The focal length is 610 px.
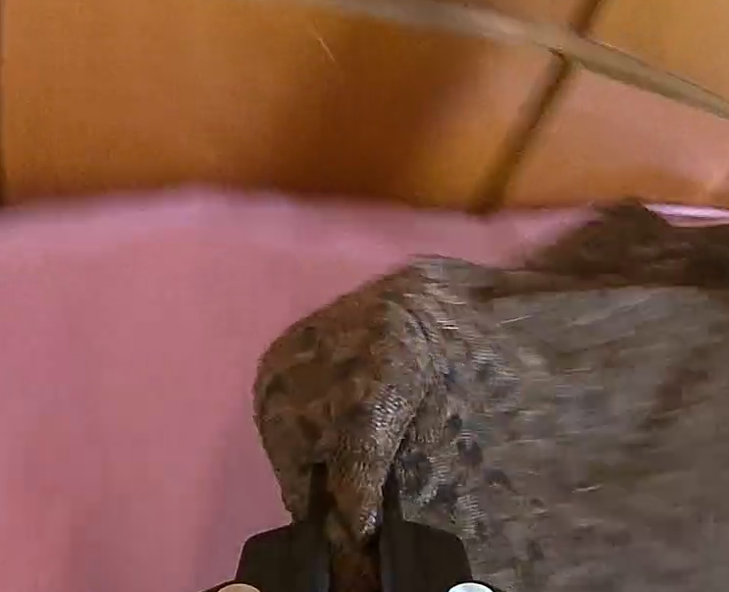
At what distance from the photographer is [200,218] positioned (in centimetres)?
32.0

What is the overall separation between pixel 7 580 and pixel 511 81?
0.402 m

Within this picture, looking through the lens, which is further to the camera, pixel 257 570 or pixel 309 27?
pixel 309 27

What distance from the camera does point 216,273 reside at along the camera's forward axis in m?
0.295

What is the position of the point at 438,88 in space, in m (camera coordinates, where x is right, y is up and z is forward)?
(0.047, 0.134, 0.374)

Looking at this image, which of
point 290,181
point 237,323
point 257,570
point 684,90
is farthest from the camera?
point 684,90

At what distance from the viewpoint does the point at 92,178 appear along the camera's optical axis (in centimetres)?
31.3

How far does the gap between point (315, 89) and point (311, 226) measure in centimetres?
8.0

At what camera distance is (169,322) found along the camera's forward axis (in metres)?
0.267

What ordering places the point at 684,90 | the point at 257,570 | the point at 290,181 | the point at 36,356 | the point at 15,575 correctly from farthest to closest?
1. the point at 684,90
2. the point at 290,181
3. the point at 36,356
4. the point at 15,575
5. the point at 257,570

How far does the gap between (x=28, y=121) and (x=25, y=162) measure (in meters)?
0.025

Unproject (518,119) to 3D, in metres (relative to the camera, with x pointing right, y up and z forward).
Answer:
(0.113, 0.130, 0.423)

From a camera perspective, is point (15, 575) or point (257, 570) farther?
point (15, 575)

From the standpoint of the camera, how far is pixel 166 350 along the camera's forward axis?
255 millimetres

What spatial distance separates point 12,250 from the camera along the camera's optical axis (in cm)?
26.1

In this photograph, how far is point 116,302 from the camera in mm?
263

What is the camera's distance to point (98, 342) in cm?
24.6

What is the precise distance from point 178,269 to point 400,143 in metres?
0.181

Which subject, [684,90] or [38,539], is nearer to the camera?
[38,539]

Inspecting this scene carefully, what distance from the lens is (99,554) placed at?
18.5cm

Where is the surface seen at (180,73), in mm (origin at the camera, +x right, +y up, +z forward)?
(-96, 118, 293)

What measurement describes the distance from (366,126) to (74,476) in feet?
0.884

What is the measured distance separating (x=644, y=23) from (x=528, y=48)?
10.8 cm
